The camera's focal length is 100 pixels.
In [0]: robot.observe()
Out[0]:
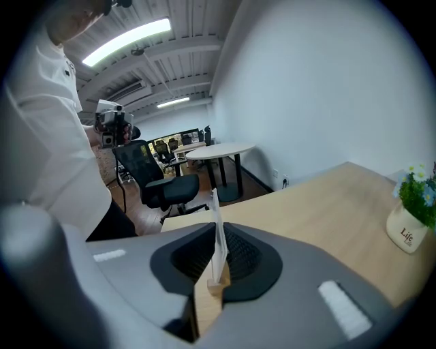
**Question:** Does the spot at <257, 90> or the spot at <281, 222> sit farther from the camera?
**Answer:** The spot at <257, 90>.

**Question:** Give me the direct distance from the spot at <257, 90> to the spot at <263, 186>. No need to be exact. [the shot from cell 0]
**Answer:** 1.5 meters.

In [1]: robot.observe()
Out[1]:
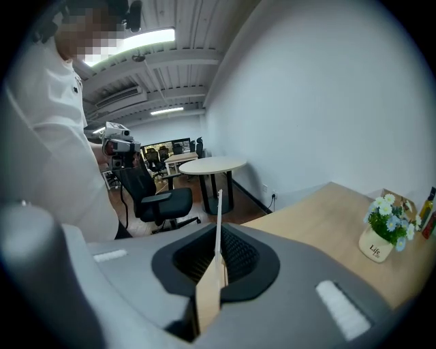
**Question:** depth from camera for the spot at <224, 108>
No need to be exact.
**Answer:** 2.3 meters.

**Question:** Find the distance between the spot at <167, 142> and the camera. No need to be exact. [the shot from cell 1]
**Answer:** 5.3 meters.

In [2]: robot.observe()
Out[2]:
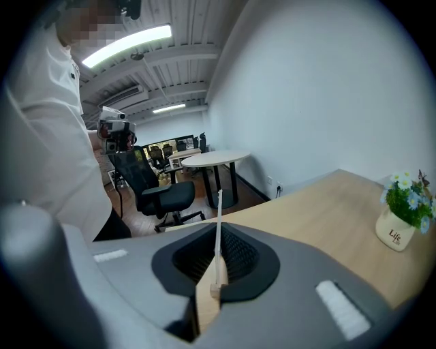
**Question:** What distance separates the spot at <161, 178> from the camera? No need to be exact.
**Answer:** 3.8 meters.

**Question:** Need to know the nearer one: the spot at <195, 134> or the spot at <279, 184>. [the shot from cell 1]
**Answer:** The spot at <279, 184>.

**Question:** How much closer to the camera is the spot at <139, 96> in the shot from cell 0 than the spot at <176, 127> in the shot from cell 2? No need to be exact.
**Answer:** 2.6 meters.

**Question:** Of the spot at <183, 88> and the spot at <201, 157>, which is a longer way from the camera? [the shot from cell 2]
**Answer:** The spot at <183, 88>.

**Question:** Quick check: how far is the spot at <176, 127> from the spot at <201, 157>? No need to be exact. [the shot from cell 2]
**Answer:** 4.9 meters.

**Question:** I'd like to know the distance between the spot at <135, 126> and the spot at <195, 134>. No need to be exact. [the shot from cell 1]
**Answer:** 3.5 meters.

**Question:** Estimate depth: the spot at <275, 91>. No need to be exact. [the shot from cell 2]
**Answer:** 0.8 meters.

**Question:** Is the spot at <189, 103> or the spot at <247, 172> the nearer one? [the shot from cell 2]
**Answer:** The spot at <247, 172>.

